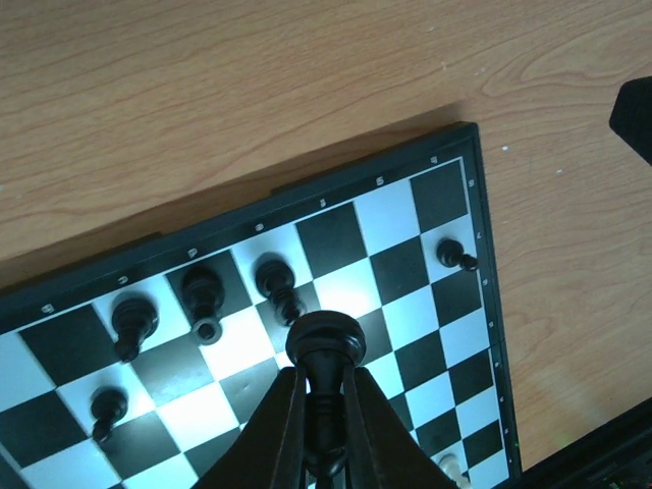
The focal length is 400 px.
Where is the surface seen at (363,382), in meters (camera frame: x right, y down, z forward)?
(0.008, 0.027, 0.080)

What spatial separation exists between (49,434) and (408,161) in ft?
0.698

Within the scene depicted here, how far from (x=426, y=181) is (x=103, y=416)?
0.189 metres

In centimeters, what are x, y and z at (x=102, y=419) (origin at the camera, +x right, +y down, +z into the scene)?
(-9.7, 7.6, 17.4)

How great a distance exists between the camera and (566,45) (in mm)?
228

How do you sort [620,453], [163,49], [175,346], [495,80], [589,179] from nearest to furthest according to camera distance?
[163,49] < [175,346] < [495,80] < [589,179] < [620,453]

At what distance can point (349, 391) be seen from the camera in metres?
0.076

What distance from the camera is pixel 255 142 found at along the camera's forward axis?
0.189 m

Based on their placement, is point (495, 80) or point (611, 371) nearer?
point (495, 80)

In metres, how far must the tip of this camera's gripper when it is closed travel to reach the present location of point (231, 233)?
0.103

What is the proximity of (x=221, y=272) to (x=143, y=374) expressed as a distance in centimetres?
6.2

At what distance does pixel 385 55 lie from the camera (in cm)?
19.6

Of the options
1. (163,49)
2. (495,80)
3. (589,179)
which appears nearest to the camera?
(163,49)

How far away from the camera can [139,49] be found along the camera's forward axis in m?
0.163

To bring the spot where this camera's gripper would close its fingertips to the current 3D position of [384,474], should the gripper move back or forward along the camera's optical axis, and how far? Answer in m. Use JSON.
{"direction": "back", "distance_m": 0.044}

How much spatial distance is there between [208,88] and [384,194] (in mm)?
96

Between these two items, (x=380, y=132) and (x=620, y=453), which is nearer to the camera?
(x=380, y=132)

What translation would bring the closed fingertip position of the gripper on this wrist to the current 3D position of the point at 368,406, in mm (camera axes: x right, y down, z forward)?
(7, -6, -26)

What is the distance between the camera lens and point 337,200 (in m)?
0.193

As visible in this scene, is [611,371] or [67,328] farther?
[611,371]

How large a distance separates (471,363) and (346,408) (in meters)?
0.205

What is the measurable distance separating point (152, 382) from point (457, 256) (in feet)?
0.549

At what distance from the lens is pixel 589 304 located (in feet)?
0.986

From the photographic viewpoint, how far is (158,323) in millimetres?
181

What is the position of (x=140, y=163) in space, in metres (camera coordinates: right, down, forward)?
(-0.081, -0.037, 0.176)

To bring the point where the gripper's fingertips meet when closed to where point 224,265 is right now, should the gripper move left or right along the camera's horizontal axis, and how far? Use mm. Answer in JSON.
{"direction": "left", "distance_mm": 46}

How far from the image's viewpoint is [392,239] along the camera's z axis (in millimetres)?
209
